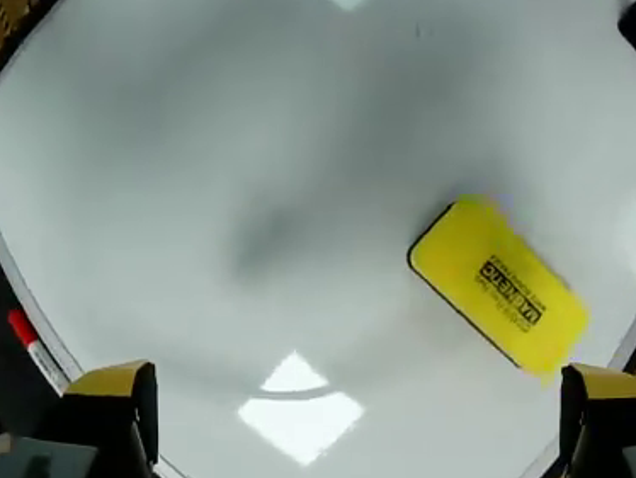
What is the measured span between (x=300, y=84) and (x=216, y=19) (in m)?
0.088

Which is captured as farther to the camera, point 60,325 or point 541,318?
point 60,325

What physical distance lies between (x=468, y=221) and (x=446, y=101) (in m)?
0.083

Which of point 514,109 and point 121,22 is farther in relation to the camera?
point 121,22

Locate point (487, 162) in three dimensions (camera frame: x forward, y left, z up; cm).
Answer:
(19.5, -10.1, 4.6)

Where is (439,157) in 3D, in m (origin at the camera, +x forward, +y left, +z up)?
(0.197, -0.071, 0.048)

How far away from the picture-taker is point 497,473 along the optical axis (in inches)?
7.04

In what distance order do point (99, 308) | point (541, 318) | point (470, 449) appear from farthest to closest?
1. point (99, 308)
2. point (470, 449)
3. point (541, 318)

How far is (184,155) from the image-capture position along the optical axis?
0.684 ft

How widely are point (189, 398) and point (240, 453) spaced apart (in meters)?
0.046

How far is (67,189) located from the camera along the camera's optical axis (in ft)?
0.701

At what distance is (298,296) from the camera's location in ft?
0.648

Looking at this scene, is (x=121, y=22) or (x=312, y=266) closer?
(x=312, y=266)

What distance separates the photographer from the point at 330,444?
0.190 metres

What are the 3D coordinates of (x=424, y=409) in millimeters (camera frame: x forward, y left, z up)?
(187, -59, -101)

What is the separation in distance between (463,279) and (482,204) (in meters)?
0.040

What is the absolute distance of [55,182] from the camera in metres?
0.215

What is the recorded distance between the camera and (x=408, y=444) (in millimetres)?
186

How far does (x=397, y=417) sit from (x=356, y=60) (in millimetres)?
219

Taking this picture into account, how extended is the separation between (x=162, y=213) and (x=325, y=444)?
0.170 m

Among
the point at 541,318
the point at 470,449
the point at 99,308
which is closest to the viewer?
the point at 541,318

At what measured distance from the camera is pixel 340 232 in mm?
198

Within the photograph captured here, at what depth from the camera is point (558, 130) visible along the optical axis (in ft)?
0.630
